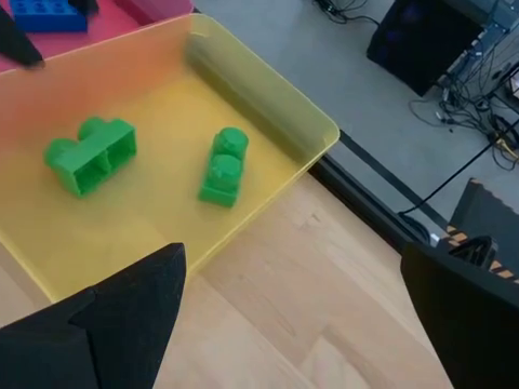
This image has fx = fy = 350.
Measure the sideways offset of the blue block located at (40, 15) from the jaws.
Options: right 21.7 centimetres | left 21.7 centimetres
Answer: left 21.7 centimetres
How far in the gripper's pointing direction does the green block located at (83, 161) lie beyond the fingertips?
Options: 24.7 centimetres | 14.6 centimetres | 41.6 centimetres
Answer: 14.6 centimetres
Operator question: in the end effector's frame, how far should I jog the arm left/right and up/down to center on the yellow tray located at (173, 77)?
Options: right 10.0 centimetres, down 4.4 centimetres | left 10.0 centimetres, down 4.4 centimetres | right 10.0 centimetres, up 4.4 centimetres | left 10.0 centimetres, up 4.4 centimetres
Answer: left 10.0 centimetres, up 4.4 centimetres
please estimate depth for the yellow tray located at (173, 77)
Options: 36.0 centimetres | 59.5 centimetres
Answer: 36.0 centimetres
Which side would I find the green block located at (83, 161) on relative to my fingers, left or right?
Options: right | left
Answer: left
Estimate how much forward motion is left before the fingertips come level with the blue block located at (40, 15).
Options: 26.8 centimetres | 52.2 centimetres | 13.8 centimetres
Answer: 26.8 centimetres
